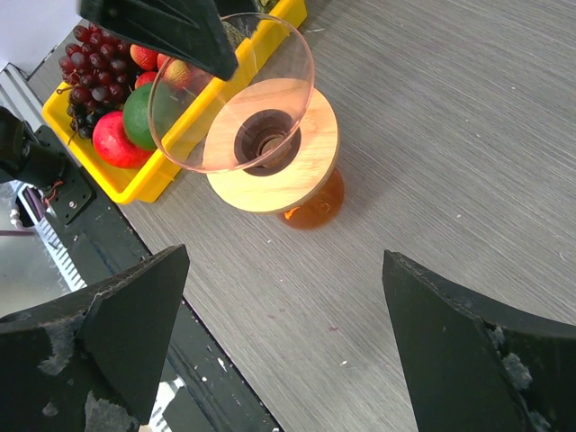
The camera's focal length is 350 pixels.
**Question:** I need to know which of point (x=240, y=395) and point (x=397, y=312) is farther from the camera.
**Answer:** Point (x=240, y=395)

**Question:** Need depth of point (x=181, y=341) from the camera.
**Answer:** 43.1 centimeters

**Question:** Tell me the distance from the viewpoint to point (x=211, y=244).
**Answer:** 45.0 centimeters

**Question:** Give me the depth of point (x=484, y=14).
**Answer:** 40.6 centimeters

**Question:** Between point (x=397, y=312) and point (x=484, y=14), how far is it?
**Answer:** 42.9 centimeters

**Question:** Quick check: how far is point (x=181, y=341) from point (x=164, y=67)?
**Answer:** 32.2 centimeters

